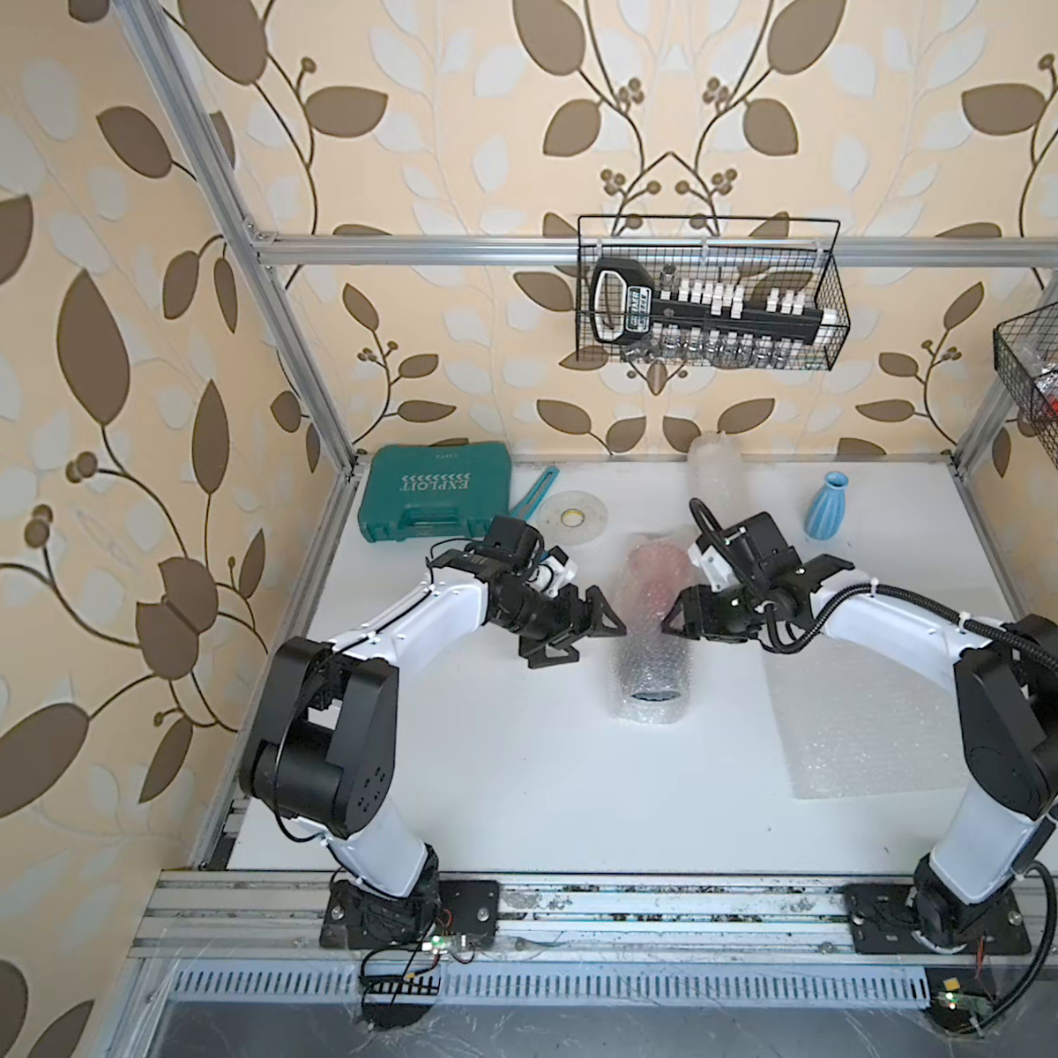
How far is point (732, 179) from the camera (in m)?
0.873
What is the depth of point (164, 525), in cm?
79.0
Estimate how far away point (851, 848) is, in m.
0.820
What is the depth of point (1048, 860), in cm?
68.5
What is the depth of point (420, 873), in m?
0.658
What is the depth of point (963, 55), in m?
0.764
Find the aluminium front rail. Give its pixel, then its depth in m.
(177, 914), 0.771 m
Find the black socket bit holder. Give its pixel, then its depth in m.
(628, 302), 0.857 m
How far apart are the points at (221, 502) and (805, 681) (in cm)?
86.0
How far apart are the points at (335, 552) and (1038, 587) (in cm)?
117.5
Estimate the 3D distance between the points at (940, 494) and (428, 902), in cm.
104.9
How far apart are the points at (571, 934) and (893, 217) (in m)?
1.017
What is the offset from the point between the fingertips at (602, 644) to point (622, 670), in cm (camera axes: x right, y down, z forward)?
2.7, 3.1, -1.9
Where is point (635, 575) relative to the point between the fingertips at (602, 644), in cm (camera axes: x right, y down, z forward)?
4.7, -8.5, 9.0
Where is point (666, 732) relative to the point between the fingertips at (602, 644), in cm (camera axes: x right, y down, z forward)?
8.7, 12.7, 2.8
